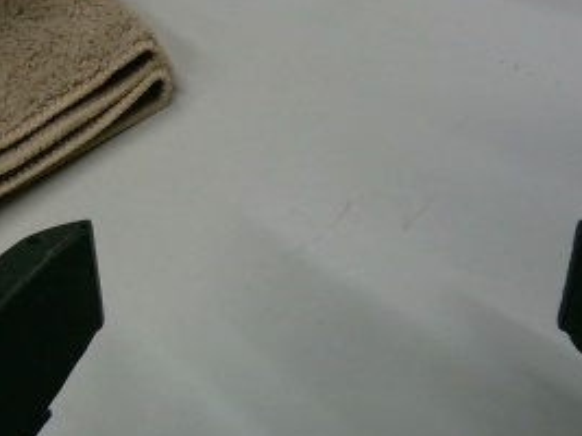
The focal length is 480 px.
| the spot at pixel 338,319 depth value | 129 mm. |
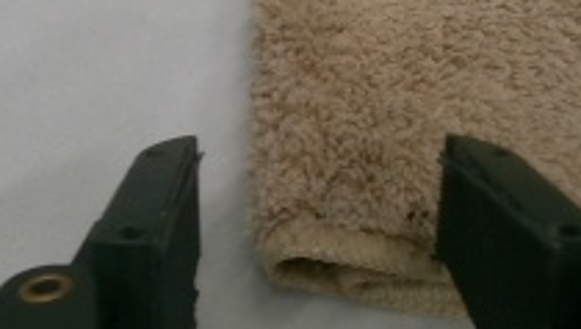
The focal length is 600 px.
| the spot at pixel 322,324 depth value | 123 mm. |
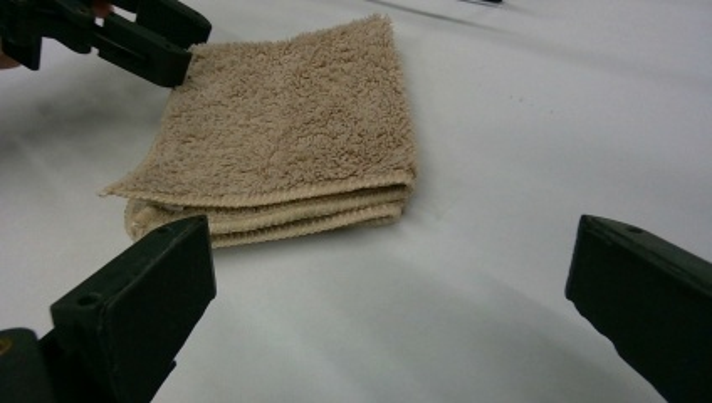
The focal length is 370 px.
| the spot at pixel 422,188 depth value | 155 mm. |
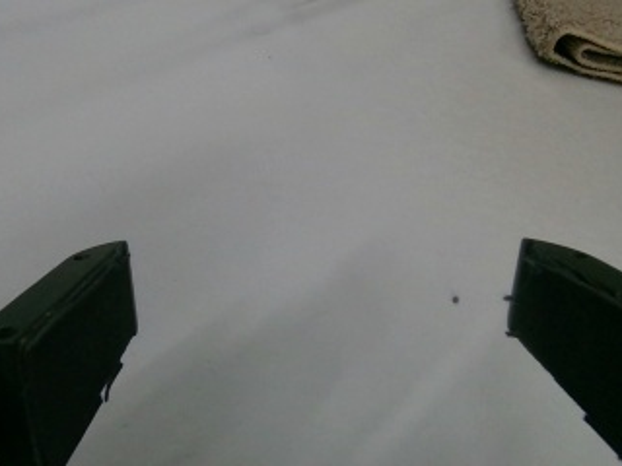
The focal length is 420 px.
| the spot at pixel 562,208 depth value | 188 mm. |
